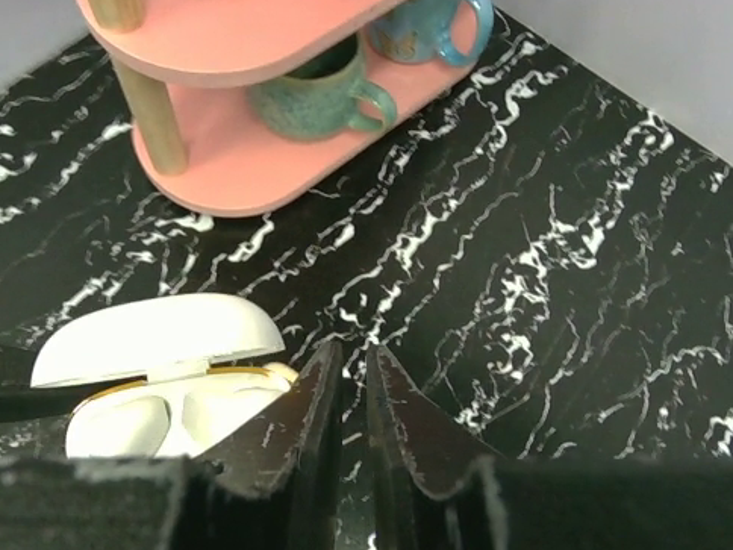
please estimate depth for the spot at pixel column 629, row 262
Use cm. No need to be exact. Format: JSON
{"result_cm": 57}
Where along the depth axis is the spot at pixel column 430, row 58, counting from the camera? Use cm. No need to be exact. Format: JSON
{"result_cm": 58}
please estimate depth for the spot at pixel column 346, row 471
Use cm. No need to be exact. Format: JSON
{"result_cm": 46}
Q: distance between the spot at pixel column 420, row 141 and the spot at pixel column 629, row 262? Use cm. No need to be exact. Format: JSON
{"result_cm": 23}
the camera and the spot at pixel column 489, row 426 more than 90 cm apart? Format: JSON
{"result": false}
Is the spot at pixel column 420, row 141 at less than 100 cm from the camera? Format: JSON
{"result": true}
